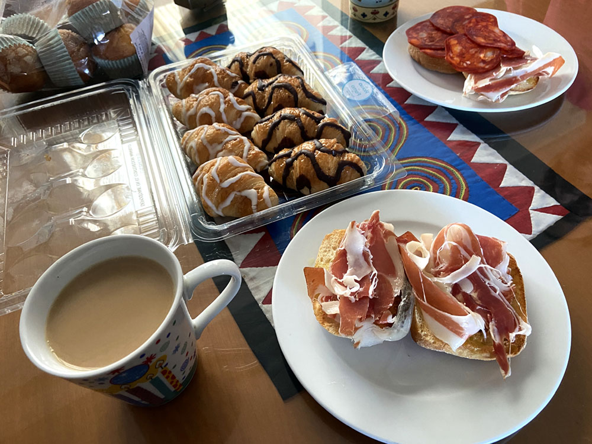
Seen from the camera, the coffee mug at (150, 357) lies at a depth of 13.4 inches.
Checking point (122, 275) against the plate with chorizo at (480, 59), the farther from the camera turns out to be the plate with chorizo at (480, 59).
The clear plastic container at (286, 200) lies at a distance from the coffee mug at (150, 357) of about 8.8 inches.
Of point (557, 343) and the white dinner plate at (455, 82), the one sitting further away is the white dinner plate at (455, 82).
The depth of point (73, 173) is 21.8 inches.
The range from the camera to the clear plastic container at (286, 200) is 20.7 inches.
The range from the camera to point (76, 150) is 22.6 inches.
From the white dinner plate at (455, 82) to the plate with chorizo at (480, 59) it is 1.4 inches.
